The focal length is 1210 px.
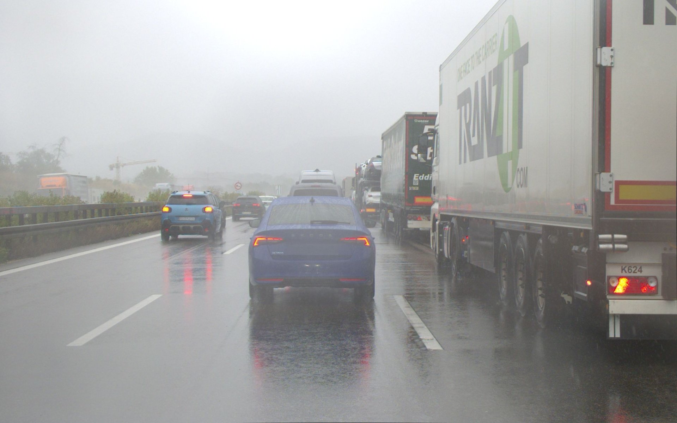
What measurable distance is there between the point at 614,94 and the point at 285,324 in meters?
6.93

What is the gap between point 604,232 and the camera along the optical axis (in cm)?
1008

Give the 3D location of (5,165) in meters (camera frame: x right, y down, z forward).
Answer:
(-5.84, -0.73, 21.32)

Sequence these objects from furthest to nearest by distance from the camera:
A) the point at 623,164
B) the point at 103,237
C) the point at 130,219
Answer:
the point at 130,219
the point at 103,237
the point at 623,164

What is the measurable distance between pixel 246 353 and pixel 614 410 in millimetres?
6750

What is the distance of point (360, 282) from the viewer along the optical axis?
1582 cm

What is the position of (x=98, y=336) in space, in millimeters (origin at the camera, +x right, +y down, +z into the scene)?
(-2516, 1353, 12764)

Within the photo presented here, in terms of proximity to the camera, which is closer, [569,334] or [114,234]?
[569,334]

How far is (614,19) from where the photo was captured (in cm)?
996

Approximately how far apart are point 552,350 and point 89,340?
16.2 feet

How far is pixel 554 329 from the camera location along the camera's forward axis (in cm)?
1003

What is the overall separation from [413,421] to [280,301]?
820 inches

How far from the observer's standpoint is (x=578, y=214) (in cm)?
1014

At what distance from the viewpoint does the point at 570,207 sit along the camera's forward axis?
10.1m

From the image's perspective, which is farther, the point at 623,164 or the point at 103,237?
the point at 103,237

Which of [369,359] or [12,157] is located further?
[12,157]

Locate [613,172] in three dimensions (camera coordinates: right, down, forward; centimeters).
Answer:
(230, -28, 1003)

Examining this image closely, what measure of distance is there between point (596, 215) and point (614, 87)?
1.06 metres

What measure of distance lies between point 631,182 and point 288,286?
6.53 meters

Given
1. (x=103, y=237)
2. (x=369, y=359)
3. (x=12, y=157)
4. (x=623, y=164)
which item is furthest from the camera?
(x=103, y=237)

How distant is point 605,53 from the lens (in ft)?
32.8

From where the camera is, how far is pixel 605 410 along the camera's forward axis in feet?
32.4

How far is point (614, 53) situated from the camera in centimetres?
998
